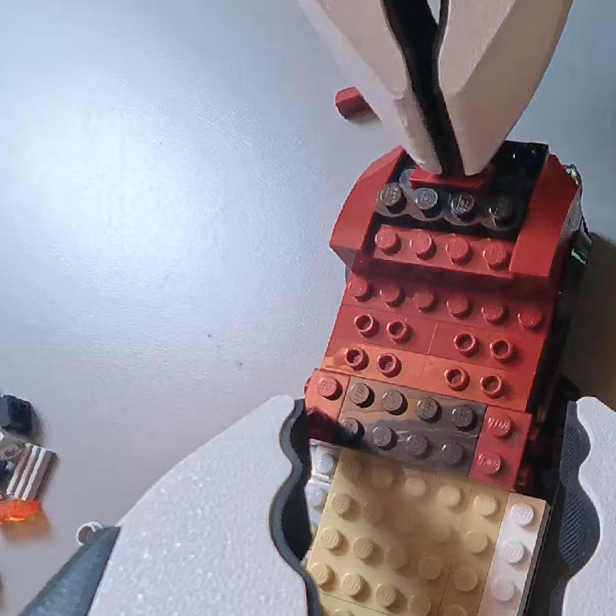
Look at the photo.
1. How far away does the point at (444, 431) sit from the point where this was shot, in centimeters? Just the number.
13.1
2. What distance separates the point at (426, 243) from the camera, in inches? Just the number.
5.4
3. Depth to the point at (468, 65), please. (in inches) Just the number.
4.6
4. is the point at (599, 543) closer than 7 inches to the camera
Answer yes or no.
Yes.
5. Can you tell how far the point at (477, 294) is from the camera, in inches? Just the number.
5.5
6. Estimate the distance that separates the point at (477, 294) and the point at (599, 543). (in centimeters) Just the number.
7.0
